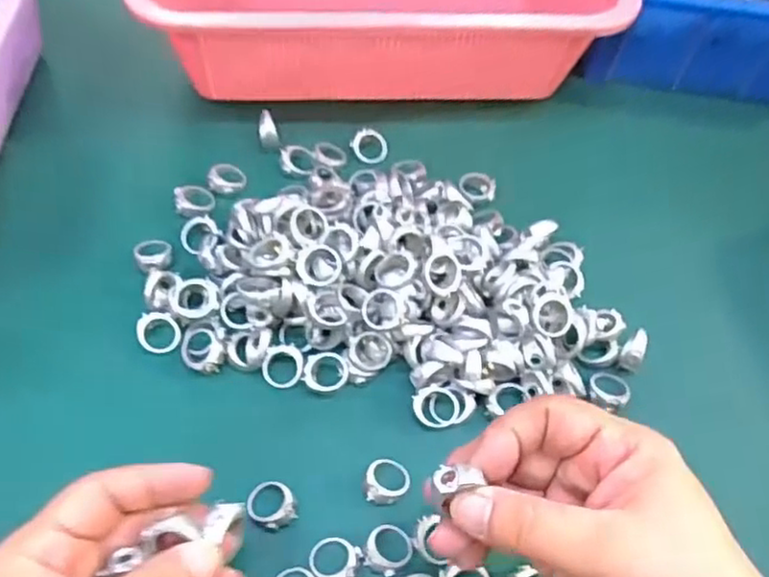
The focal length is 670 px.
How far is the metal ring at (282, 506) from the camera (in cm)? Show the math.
Edge pixels: (244, 505), (297, 505)
True span ~ 2.5 cm
Apparent span = 297 - 244 = 53 px
Depth = focal length * true span / apparent span = 670 * 2.5 / 53 = 31.6 cm
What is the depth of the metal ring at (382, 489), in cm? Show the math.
Edge pixels: (364, 481), (411, 481)
True span ~ 2.3 cm
Apparent span = 411 - 364 = 47 px
Depth = focal length * true span / apparent span = 670 * 2.3 / 47 = 32.8 cm
